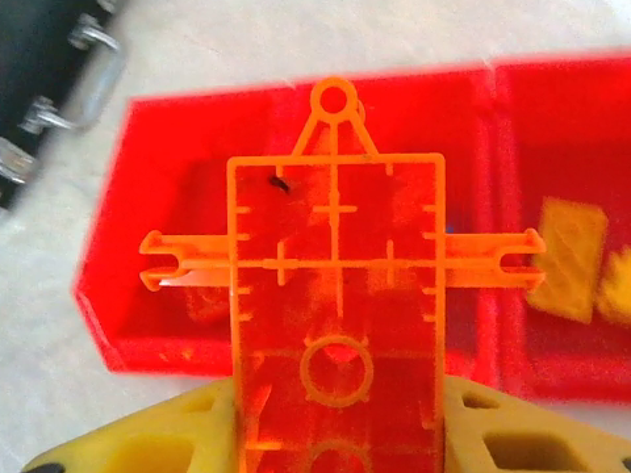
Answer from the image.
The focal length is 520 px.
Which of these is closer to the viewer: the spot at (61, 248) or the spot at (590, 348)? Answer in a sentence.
When the spot at (61, 248) and the spot at (590, 348) are compared by distance to the camera, the closer is the spot at (590, 348).
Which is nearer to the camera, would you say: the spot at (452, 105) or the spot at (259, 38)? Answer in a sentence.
Looking at the spot at (452, 105) and the spot at (259, 38), the camera sits closer to the spot at (452, 105).
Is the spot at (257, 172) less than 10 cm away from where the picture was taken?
Yep
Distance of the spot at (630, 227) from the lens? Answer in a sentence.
From where the picture was taken, the spot at (630, 227) is about 30.1 cm away.
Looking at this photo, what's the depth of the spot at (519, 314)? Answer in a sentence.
Seen from the camera, the spot at (519, 314) lies at a depth of 24.3 cm.
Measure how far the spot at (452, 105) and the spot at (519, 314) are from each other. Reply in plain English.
Straight-line distance, the spot at (452, 105) to the spot at (519, 314): 13.4 cm.
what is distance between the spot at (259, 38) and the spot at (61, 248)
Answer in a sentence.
Measured in 3D, the distance from the spot at (259, 38) to the spot at (61, 248) is 24.9 cm.
